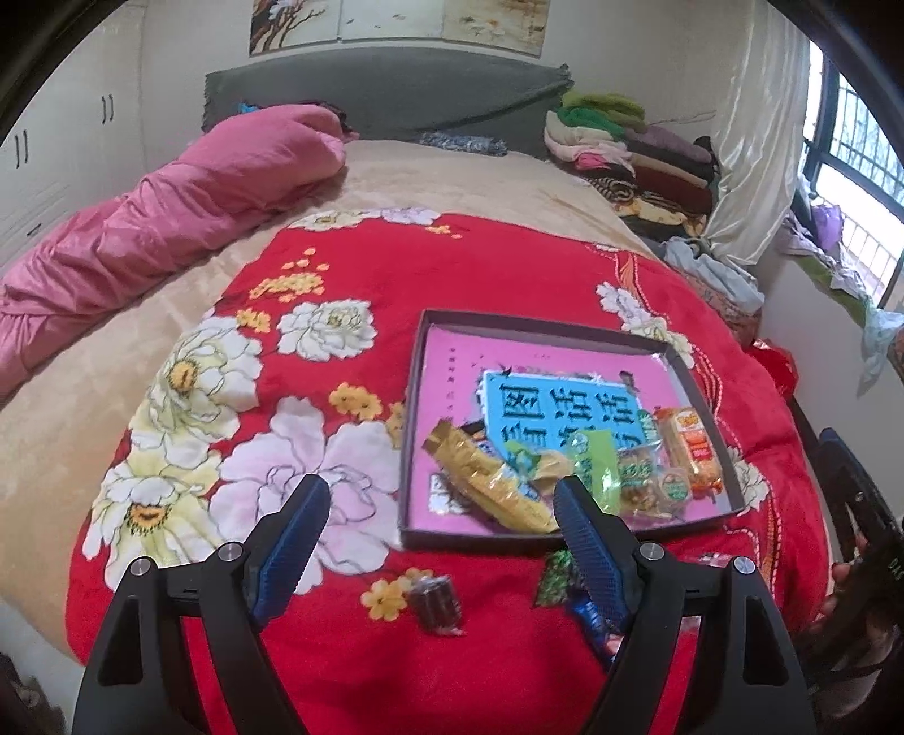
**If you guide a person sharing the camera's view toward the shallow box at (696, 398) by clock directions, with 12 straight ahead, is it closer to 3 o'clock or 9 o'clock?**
3 o'clock

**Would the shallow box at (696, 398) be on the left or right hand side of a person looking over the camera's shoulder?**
right

